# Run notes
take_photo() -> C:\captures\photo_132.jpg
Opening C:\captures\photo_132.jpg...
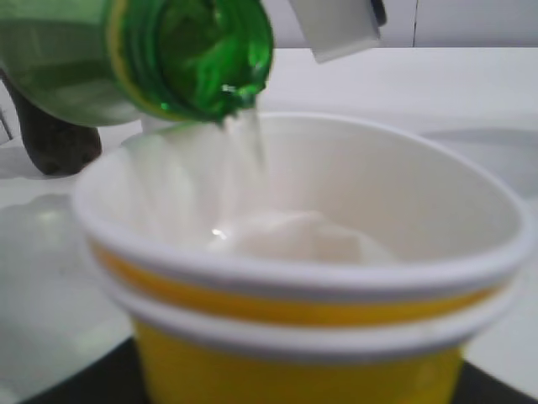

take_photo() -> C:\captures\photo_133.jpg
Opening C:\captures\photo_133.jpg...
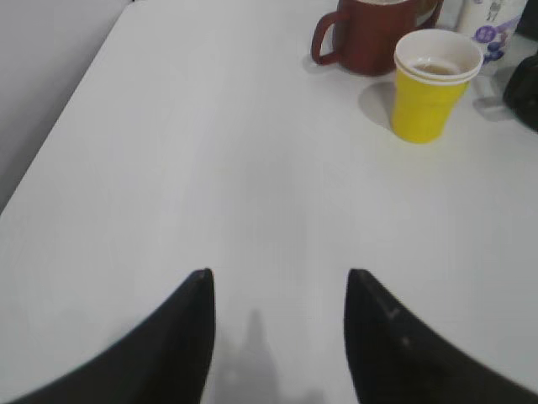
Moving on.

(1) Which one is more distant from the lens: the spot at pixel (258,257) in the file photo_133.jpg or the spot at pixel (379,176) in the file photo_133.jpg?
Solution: The spot at pixel (379,176) in the file photo_133.jpg is further away.
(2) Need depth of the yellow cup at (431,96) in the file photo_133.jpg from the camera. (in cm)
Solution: About 35.1 centimetres from the camera.
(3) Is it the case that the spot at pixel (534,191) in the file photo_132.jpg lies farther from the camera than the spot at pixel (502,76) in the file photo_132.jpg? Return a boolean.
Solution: false
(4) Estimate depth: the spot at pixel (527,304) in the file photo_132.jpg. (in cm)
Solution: Looks like 20.6 centimetres.
